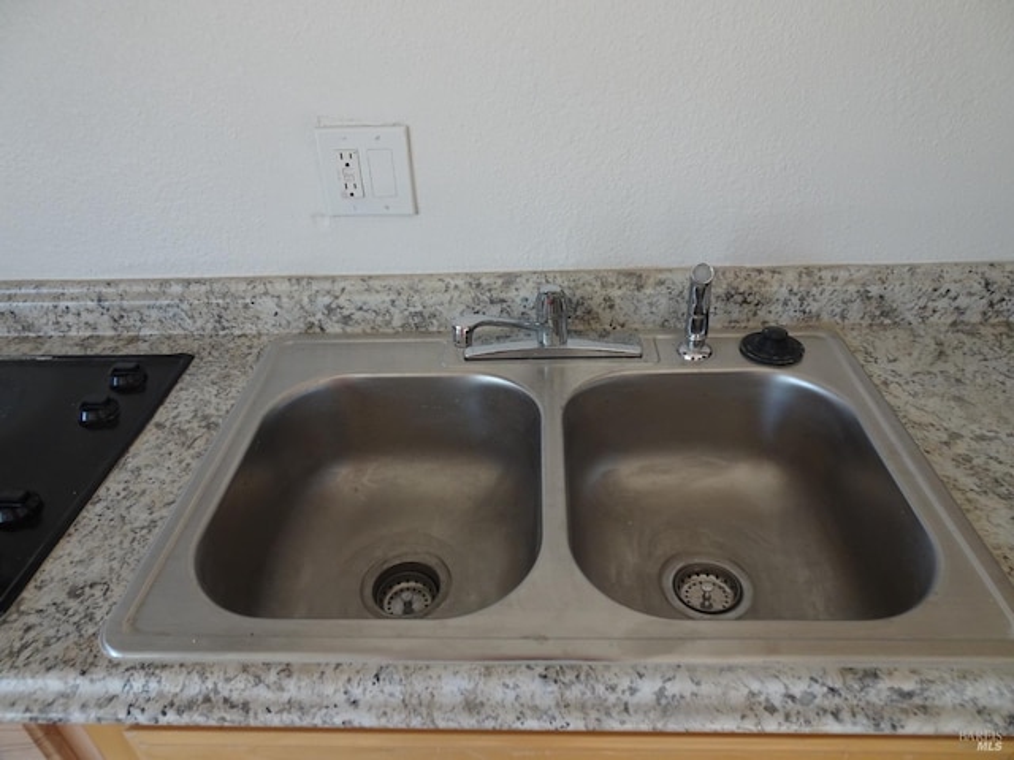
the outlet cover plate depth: 104 cm
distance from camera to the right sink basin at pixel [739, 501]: 108 cm
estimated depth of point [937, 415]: 97 cm
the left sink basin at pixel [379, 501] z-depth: 111 cm
